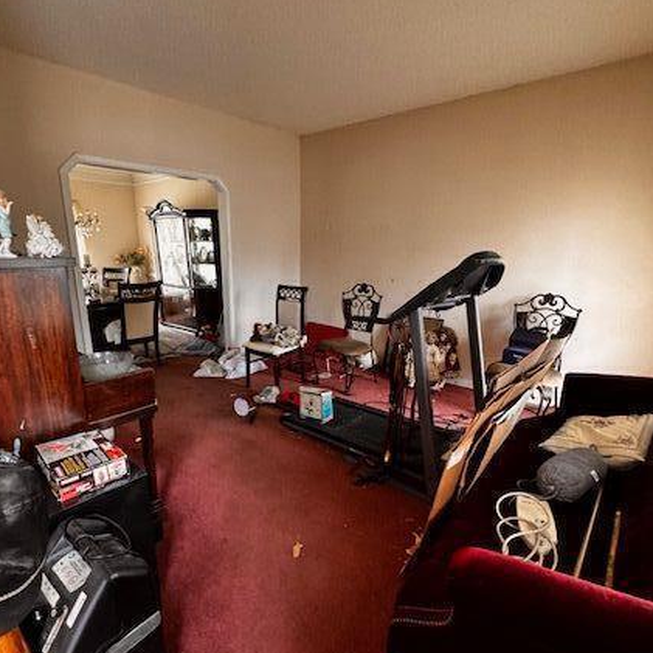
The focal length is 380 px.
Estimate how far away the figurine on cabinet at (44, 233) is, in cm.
136.1
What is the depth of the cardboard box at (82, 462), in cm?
137.8
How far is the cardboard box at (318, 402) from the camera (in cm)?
300.8
